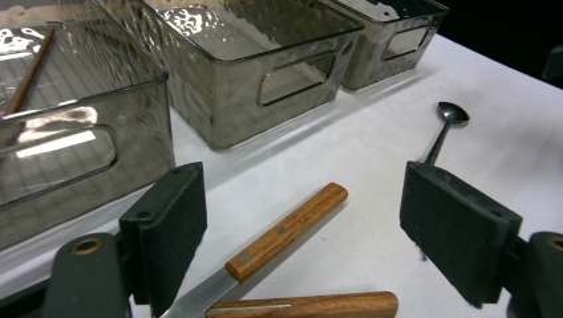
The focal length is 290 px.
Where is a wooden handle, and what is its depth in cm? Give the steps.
Position in the image: (298, 221)
Edge pixels: (280, 222), (294, 239)
Size in pixels = √((294 − 280)² + (239 − 222)²) = 22 px
True size ≈ 1.3 cm
Depth = focal length × true size ÷ size in pixels = 290 × 1.3 ÷ 22 = 17.1 cm
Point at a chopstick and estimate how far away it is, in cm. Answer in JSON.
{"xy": [16, 102], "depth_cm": 21.2}
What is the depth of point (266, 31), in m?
0.351
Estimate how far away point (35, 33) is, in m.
0.288
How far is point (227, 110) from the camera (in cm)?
19.6
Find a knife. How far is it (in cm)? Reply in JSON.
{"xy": [195, 301], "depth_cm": 13.7}
